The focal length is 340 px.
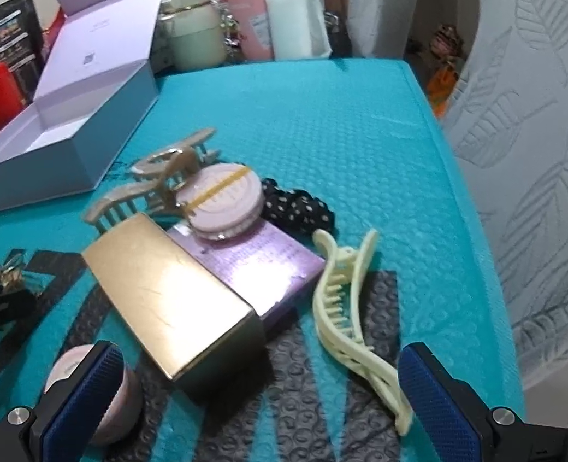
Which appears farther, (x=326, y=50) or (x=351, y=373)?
(x=326, y=50)

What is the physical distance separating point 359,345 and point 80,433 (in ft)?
0.342

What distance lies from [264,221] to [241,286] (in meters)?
0.046

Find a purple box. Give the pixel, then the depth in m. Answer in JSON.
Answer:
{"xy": [262, 265], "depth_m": 0.172}

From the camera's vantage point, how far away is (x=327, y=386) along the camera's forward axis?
13.6 centimetres

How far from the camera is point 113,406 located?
0.376 feet

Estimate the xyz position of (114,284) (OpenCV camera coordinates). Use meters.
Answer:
(-0.079, 0.025, 0.143)

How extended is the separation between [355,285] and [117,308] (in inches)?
4.26

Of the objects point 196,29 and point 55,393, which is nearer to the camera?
point 55,393

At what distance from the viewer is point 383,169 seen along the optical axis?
0.241 metres

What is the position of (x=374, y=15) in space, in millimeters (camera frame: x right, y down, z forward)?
(171, -390, 506)

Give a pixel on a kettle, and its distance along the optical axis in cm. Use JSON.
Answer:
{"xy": [194, 19], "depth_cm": 43.2}

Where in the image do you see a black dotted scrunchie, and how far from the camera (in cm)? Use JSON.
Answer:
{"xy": [297, 210], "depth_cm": 19.2}

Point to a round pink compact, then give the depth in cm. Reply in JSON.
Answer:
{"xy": [221, 202], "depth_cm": 19.1}

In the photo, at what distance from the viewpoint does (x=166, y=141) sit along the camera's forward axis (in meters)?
0.315

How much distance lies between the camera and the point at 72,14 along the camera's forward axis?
45.6cm

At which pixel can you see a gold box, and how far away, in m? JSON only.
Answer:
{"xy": [172, 303], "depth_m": 0.132}

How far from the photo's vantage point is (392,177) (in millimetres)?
233

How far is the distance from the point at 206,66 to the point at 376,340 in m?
0.497

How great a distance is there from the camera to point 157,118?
368 millimetres

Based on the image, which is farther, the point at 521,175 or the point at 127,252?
the point at 521,175

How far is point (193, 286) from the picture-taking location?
0.138 m
